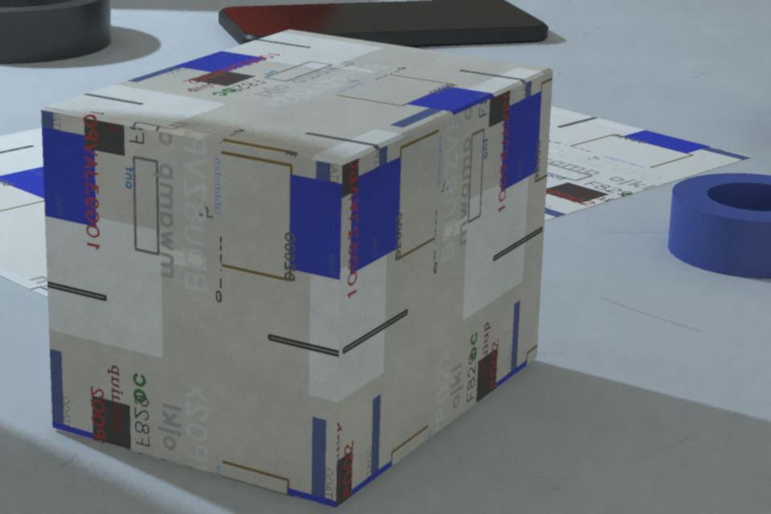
From the lens, the phone at [392, 22] is about 90.8 centimeters away.
The box at [294, 254] sits 41.1 centimeters from the camera.
Between the spot at pixel [110, 41] and the spot at pixel [422, 229], the object deeper in the scene is the spot at pixel [110, 41].
Measured from the camera, the spot at pixel [359, 473] is 43.2 centimeters away.
The distance from the camera to the spot at pixel [710, 407] is 48.8 centimeters.
